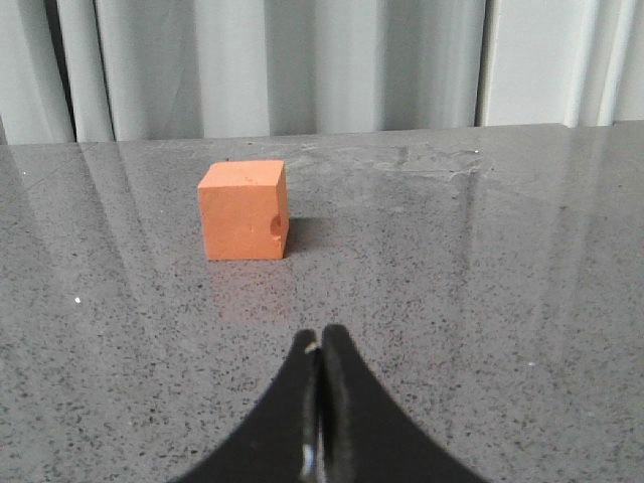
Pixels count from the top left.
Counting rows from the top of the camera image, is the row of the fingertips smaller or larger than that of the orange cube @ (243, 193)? larger
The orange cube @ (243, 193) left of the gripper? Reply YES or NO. YES
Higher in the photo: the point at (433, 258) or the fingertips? the point at (433, 258)
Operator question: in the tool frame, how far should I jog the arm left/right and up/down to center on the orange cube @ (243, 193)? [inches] 2.4 in to the left, 1.3 in down
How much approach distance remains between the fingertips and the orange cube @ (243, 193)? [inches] 9.9 in
